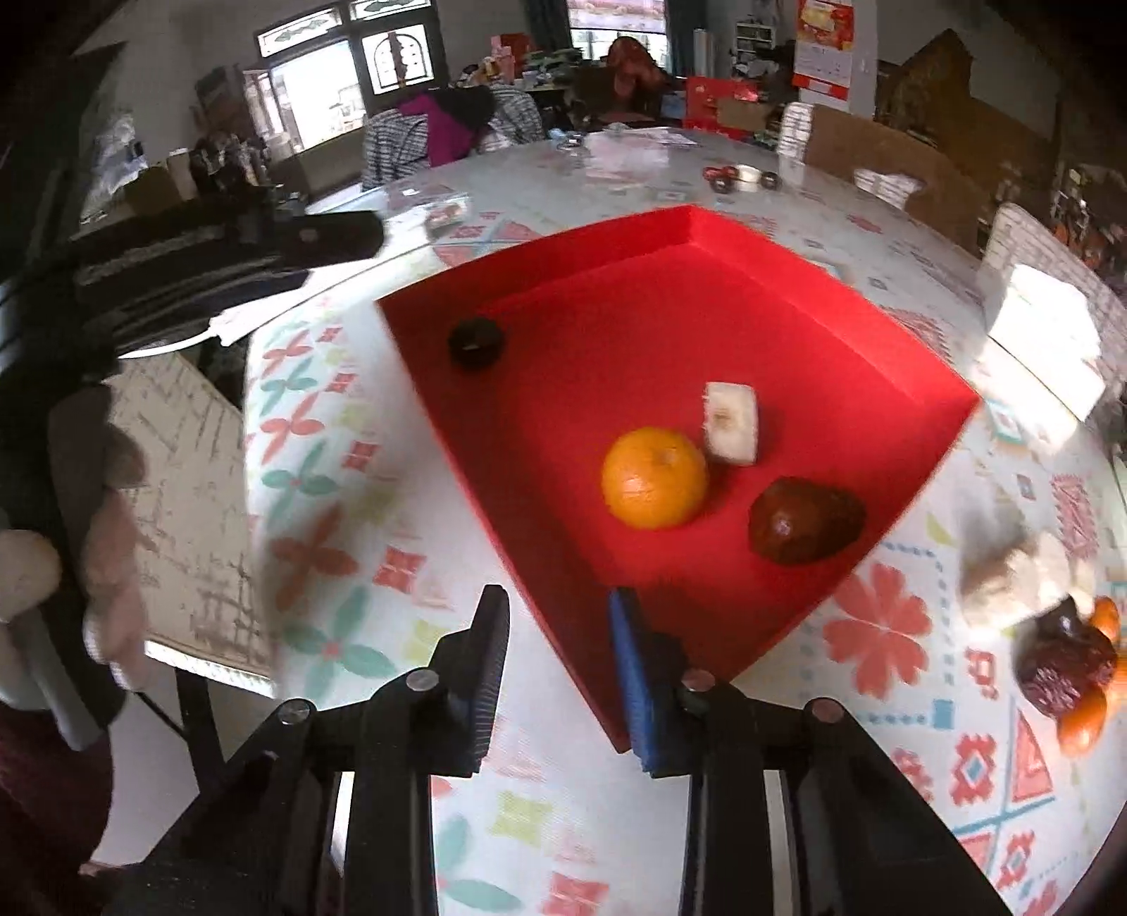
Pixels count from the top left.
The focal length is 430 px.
* **the small dark fruit span across:** 1.2 in.
* **camera-to-pale fruit slice distance:** 6.0 in.
* **camera proximity the dark red date vs the red tray:** The dark red date.
* **the small dark fruit @ x=477, y=342 / the dark red date @ x=807, y=520 distance:** 6.5 in.
